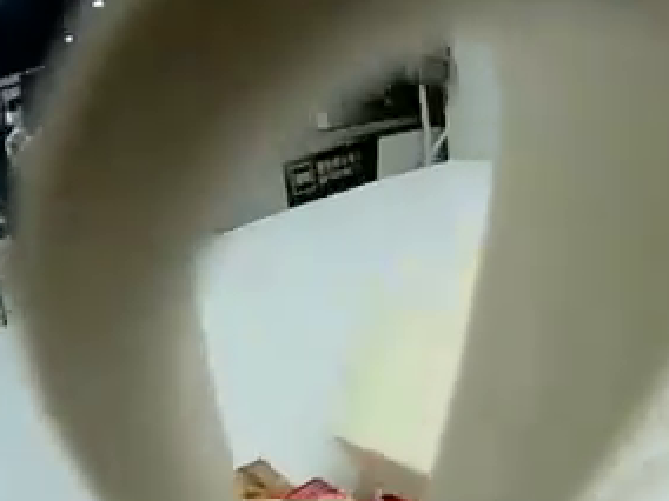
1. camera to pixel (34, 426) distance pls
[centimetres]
32.1 cm
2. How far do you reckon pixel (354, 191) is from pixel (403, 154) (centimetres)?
173.2 cm
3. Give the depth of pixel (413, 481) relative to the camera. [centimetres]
20.7 cm
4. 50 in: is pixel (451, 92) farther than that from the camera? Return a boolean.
true
